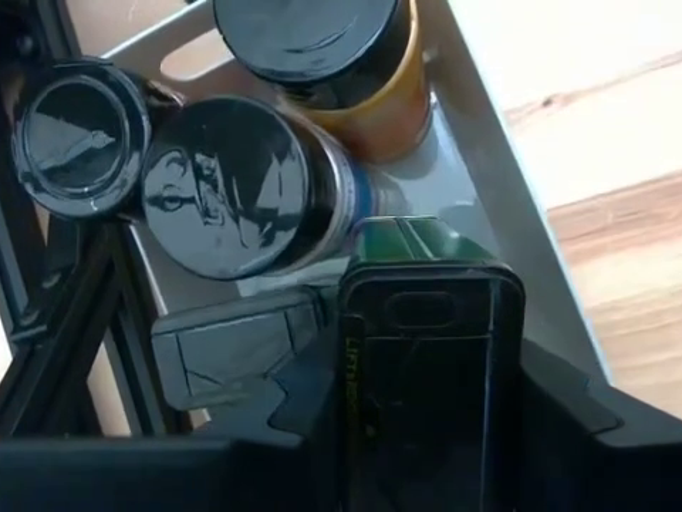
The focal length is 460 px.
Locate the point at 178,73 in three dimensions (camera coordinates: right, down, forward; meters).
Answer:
(-0.081, -0.092, 0.236)

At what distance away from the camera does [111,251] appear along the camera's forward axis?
0.735ft

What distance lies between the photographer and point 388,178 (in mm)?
212

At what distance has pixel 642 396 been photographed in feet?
0.630

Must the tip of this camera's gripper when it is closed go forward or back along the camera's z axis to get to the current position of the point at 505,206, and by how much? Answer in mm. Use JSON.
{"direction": "forward", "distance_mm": 89}

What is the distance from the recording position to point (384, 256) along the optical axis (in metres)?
0.081

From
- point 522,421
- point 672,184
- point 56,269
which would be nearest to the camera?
point 522,421

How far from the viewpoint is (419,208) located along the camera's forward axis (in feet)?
0.693

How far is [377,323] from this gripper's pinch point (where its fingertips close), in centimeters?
3.6

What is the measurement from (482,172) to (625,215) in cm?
6.4

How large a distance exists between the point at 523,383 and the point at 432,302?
0.065 feet

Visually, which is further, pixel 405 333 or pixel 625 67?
pixel 625 67

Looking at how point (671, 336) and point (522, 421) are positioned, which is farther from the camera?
point (671, 336)

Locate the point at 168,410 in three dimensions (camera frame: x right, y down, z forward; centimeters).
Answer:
(-8.5, 7.6, 23.1)

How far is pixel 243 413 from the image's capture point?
0.063 meters

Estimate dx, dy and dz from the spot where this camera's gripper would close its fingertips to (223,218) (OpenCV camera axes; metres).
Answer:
(-0.044, -0.029, 0.002)

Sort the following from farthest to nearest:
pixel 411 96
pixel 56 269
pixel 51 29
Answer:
pixel 51 29 > pixel 56 269 > pixel 411 96

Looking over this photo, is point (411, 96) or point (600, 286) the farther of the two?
point (600, 286)

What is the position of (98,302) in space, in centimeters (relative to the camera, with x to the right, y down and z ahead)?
(-10.7, 2.1, 21.0)

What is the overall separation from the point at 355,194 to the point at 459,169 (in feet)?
0.260

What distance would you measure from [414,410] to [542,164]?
0.521 feet

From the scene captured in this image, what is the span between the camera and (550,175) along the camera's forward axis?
19.8 cm

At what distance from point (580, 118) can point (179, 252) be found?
6.86 inches

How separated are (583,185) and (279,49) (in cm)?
15.0

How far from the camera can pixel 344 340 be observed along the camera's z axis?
76 mm

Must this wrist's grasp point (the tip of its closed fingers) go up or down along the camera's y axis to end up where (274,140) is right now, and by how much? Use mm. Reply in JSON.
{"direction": "up", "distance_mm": 47}

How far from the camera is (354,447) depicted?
0.258 feet
